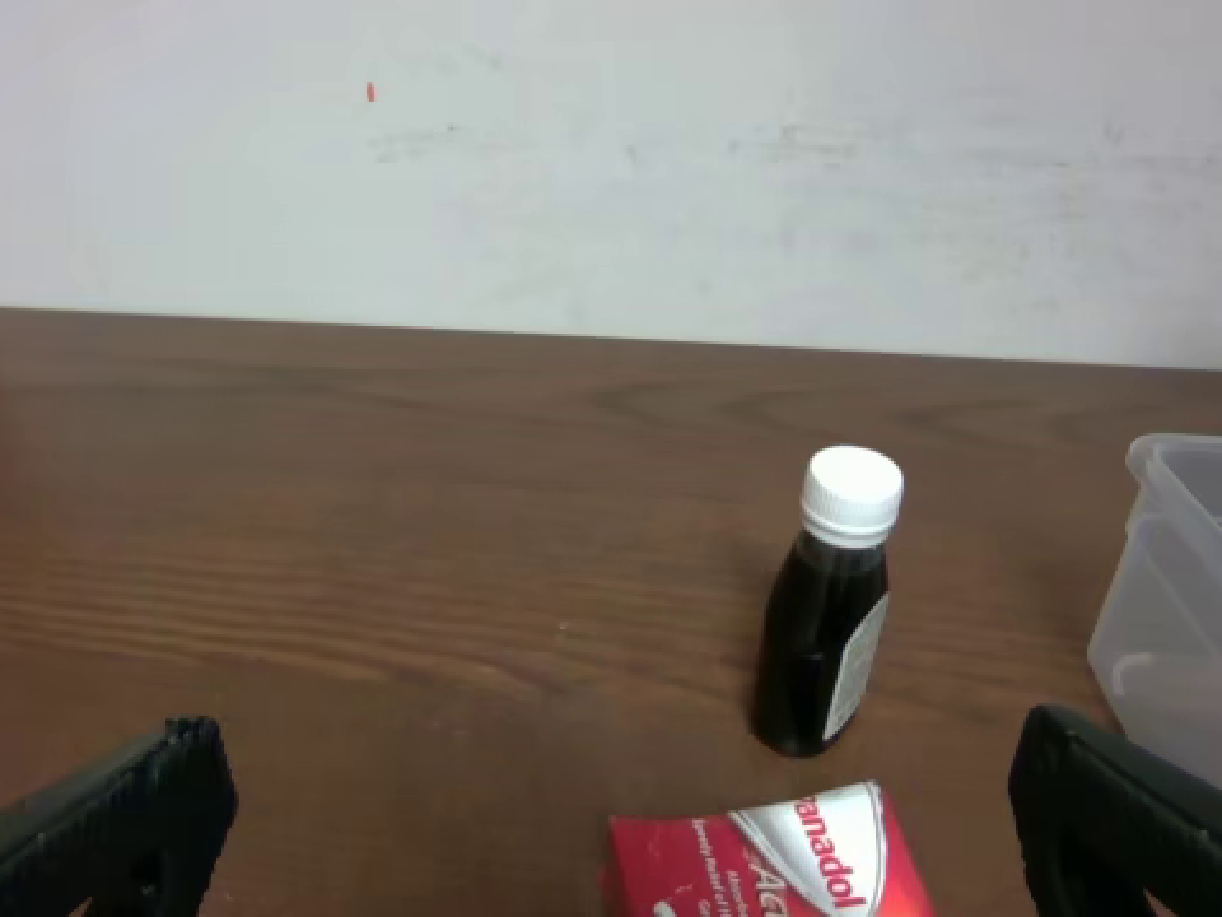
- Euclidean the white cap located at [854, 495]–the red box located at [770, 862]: 4.2 inches
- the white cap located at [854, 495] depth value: 9.9 inches
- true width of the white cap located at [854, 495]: 1.2 inches
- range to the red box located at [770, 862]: 9.0 inches
